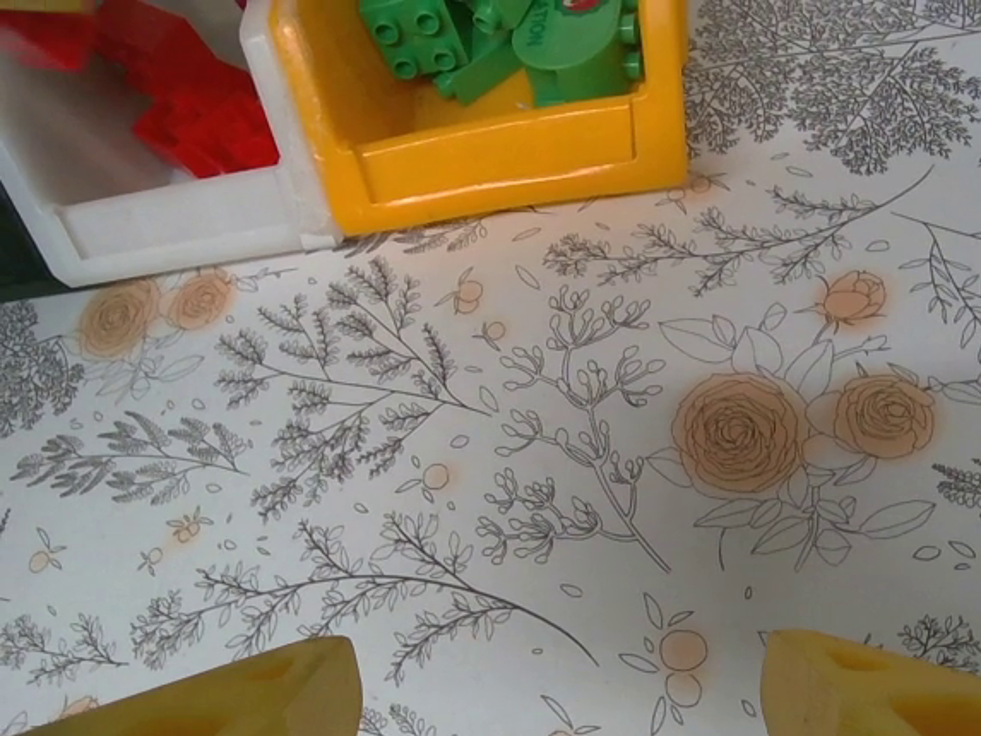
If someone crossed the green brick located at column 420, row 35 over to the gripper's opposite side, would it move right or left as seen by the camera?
right
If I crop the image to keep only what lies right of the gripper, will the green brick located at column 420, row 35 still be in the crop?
no
